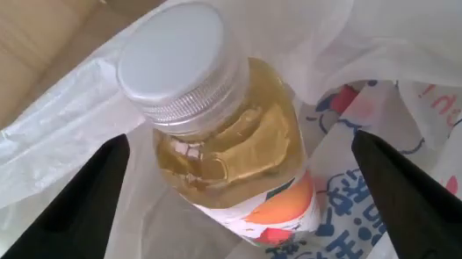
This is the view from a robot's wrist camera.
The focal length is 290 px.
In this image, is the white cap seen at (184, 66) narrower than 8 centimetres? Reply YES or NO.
YES
